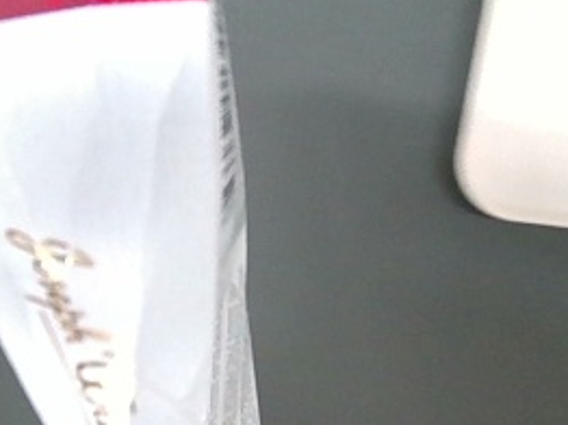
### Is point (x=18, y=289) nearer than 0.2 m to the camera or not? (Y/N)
Y.

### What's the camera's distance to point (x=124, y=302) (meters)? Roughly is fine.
0.12

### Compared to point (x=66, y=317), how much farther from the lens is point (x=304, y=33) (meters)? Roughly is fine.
0.34

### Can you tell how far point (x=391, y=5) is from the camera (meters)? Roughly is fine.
0.45

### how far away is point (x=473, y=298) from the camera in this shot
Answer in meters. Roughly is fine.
0.49

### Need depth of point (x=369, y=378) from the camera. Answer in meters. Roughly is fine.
0.50

